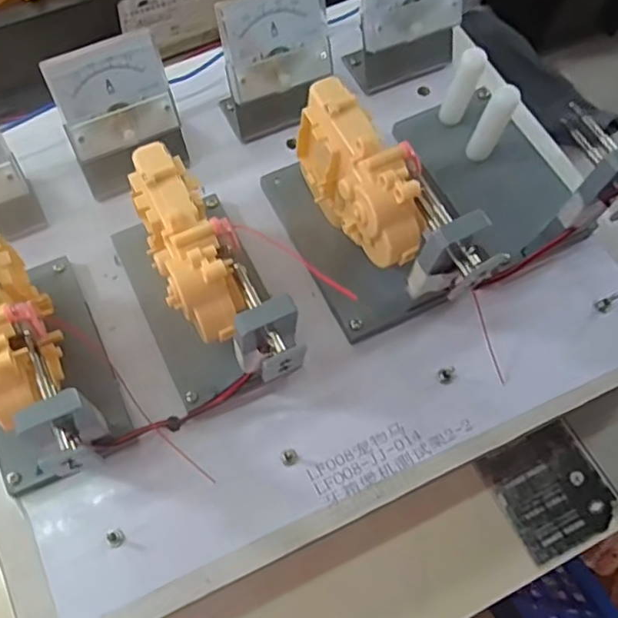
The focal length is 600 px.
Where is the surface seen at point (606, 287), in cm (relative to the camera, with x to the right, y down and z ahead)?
(17.2, -1.2, 36.9)

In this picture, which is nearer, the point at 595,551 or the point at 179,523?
the point at 179,523

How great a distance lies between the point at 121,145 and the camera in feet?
1.12

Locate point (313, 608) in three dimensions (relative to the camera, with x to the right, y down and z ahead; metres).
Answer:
(0.002, 0.182, 0.357)

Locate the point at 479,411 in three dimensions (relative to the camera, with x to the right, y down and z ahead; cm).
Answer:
(9.0, 5.6, 33.1)

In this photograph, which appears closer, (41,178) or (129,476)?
(129,476)

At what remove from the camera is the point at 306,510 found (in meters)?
0.30

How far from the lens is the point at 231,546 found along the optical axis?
295 mm

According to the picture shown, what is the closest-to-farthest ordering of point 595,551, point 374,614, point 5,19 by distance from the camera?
point 374,614
point 5,19
point 595,551

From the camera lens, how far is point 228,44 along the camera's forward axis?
34.8cm

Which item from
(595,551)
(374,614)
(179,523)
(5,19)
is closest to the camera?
(179,523)

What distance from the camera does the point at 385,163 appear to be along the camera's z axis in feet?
0.96

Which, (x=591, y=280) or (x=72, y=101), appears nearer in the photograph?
(x=72, y=101)

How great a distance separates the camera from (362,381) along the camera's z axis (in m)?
0.33

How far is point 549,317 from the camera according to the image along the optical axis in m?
0.36

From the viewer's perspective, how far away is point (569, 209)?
33.7 cm

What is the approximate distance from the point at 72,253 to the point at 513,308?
26.3cm

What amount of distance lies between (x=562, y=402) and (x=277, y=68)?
0.825 ft

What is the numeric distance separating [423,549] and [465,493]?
0.04 m

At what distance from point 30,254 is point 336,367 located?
0.640ft

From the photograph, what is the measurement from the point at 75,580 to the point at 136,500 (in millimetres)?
47

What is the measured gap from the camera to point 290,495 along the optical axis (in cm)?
30.6

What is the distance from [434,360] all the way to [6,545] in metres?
0.25
